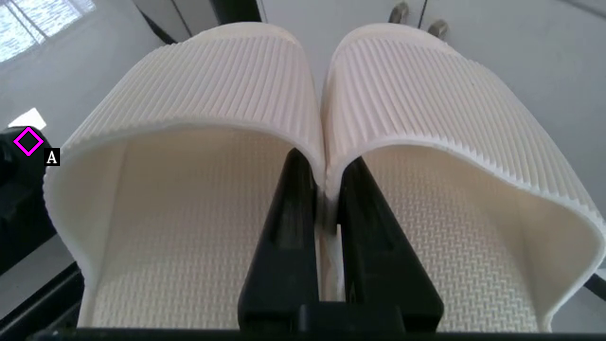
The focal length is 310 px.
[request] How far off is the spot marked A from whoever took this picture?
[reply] 18.5 inches or so.
